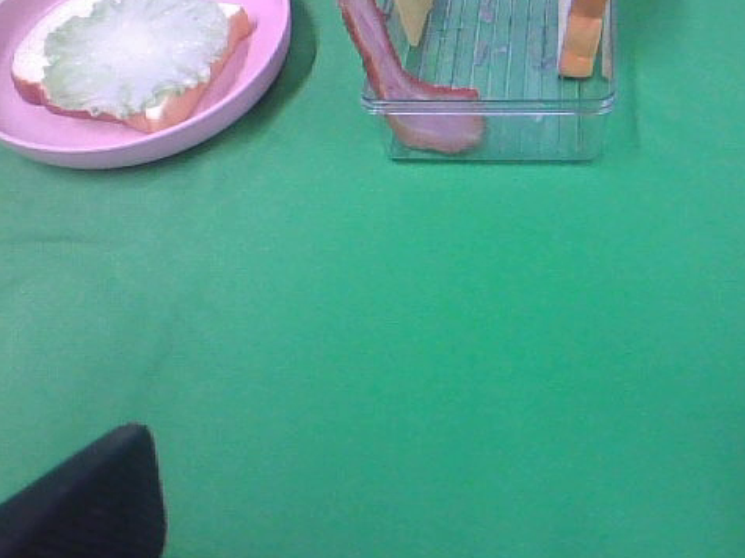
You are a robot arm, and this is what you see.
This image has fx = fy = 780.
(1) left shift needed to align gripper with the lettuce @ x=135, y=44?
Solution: Yes
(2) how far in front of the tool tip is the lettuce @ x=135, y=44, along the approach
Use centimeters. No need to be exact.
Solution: 40
